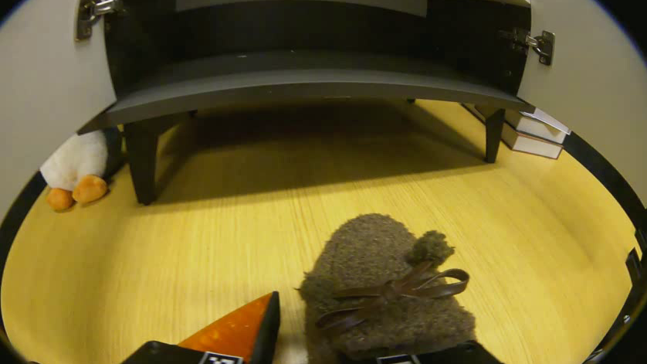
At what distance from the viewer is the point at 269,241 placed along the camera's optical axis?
7.42 inches

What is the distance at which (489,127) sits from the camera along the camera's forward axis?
27.4cm

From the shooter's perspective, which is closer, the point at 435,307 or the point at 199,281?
the point at 435,307

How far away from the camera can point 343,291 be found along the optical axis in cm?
12.3

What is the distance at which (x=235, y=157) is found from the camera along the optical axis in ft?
0.916

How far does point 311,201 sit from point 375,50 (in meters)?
0.366

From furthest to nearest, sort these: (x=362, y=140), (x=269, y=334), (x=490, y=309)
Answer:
(x=362, y=140) > (x=490, y=309) > (x=269, y=334)

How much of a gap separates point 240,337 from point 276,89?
0.165 meters

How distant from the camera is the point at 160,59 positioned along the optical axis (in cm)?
25.3

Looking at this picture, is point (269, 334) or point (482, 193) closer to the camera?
point (269, 334)

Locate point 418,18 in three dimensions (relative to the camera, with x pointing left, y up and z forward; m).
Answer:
(-0.188, 0.369, 0.362)

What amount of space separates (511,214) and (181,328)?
1.111ft

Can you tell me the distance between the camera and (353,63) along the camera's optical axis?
0.234 meters

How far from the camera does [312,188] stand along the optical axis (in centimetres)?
24.2

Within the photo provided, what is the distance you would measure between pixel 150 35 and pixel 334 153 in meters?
0.302

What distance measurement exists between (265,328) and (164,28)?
0.426 meters

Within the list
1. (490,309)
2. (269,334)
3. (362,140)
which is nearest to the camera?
(269,334)

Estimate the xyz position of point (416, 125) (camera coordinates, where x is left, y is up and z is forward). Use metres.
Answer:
(-0.152, 0.106, 0.376)

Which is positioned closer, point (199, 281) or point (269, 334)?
point (269, 334)

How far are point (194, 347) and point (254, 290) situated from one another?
0.078 metres

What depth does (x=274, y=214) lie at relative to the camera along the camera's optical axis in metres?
0.213

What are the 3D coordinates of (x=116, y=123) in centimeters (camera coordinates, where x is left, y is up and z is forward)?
(14.9, 5.1, 12.8)

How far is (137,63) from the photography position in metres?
0.182
